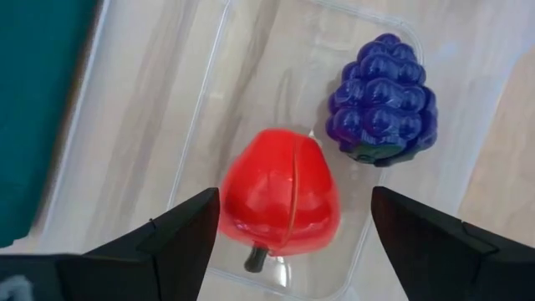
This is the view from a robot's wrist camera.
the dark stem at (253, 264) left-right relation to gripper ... Left.
